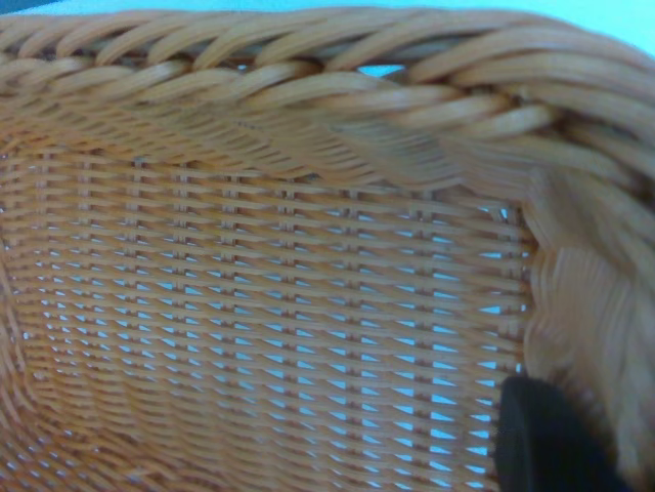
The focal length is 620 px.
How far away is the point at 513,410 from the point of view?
11.5 cm

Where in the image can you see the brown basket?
(266, 308)

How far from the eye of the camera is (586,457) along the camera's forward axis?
3.65 inches

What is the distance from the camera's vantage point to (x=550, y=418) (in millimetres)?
104
